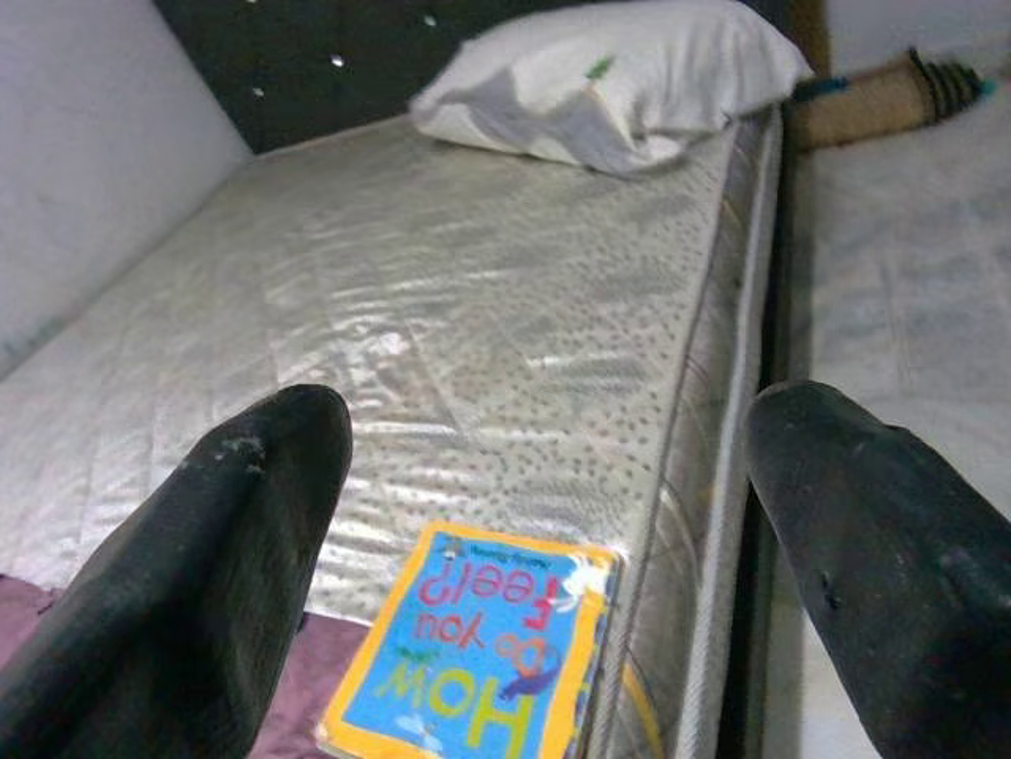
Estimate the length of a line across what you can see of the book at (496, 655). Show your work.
Actual size ≈ 16.7 cm
Opposite edges: (367, 635), (595, 671)
Size in pixels = √((595 - 367)² + (671 - 635)²) = 231 px
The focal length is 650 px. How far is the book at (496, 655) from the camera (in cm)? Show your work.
Distance = focal length · actual size / size in pixels = 650 · 16.7 / 231 = 47.0 cm
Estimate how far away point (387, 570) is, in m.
0.548
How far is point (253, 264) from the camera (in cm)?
116.7
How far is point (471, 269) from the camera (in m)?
0.867
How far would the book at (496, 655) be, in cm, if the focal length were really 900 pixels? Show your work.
Distance = focal length · actual size / size in pixels = 900 · 16.7 / 231 = 65.1 cm
